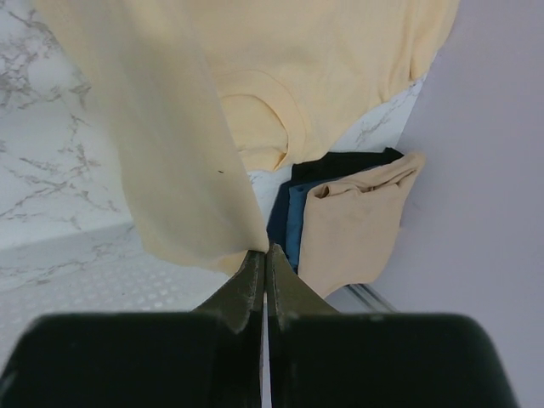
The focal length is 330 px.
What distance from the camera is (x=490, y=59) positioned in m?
0.445

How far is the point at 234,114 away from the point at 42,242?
205 millimetres

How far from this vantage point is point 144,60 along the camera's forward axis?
0.566 ft

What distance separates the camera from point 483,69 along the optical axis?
453mm

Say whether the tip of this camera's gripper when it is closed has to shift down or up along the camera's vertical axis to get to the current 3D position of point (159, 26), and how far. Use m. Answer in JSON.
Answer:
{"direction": "up", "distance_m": 0.109}

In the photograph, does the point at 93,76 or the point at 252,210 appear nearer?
the point at 252,210

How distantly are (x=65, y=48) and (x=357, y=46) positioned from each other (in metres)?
0.301

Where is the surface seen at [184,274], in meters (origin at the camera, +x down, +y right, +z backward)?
(0.077, -0.095, -0.364)

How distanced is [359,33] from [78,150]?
0.315 metres

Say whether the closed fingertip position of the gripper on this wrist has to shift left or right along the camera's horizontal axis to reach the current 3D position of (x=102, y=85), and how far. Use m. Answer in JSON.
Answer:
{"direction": "left", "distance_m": 0.108}

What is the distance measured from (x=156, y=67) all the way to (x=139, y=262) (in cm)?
23.7

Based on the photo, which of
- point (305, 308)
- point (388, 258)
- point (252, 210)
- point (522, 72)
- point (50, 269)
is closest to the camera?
point (305, 308)

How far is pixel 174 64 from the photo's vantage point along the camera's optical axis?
16.5 centimetres

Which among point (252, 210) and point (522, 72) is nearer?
point (252, 210)

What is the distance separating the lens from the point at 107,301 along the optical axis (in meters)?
0.322

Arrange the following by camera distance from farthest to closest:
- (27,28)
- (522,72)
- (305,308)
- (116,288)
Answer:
1. (522,72)
2. (116,288)
3. (27,28)
4. (305,308)

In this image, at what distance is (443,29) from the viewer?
0.469 meters

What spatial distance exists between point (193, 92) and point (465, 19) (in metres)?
0.474

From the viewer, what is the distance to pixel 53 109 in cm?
23.1

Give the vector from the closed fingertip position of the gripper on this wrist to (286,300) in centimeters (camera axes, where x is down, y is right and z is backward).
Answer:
(0.3, 0.6, 6.5)

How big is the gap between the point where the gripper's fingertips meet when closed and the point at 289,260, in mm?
322

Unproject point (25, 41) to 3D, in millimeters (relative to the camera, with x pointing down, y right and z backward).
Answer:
(-101, -151, -203)

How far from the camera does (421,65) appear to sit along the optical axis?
0.426 meters

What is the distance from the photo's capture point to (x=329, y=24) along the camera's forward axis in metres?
0.340

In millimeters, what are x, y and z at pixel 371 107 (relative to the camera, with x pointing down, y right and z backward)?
(-136, 140, -462)

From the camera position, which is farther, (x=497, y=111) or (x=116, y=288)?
(x=497, y=111)

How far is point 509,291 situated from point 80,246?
0.558 meters
